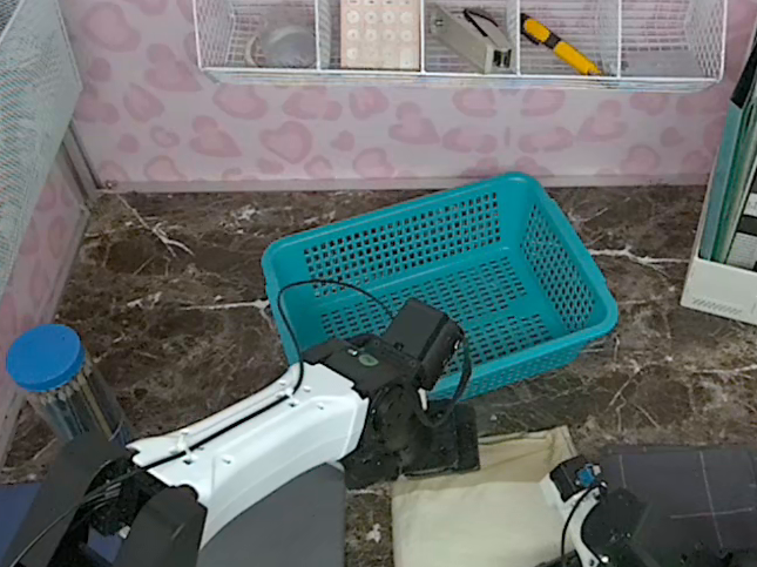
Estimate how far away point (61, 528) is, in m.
0.477
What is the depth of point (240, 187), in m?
1.259
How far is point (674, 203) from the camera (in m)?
1.210
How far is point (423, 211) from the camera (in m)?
1.079
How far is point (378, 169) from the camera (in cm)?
126.1
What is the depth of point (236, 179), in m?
1.268
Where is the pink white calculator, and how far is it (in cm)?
(379, 32), 96.8 cm
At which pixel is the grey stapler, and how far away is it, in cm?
(480, 46), 91.3 cm
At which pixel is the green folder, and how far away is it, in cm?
(744, 129), 89.3 cm
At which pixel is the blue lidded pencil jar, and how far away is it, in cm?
(47, 364), 80.8 cm
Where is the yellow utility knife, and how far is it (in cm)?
(576, 61), 98.8 cm
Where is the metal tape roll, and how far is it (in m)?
(289, 49), 0.982 m
